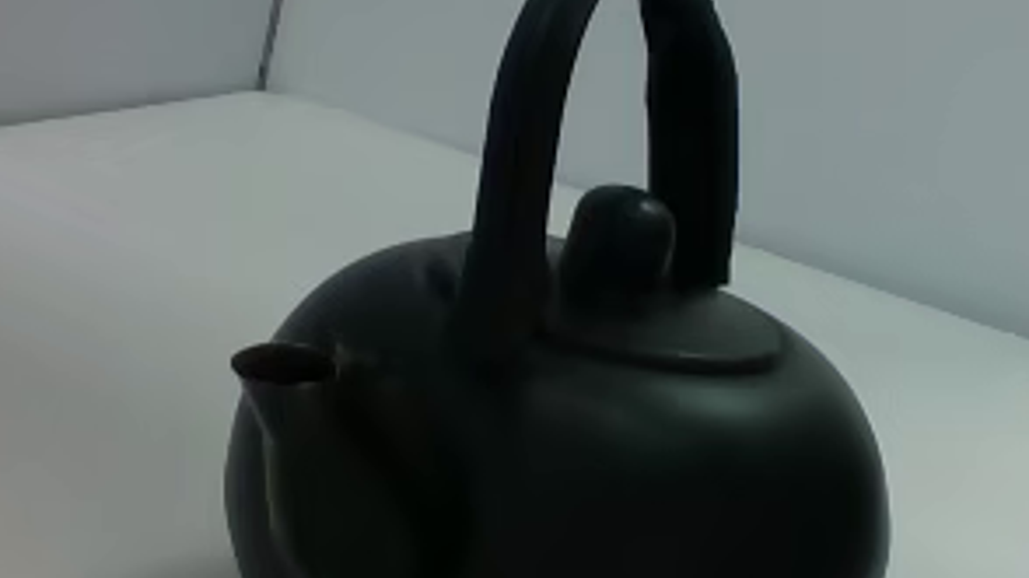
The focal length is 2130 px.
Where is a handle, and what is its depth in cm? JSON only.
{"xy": [687, 50], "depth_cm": 44.1}
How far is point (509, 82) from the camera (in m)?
0.381
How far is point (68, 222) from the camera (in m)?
0.693
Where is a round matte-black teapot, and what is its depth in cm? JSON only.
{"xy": [554, 499], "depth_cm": 37.5}
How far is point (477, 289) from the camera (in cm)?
38.2
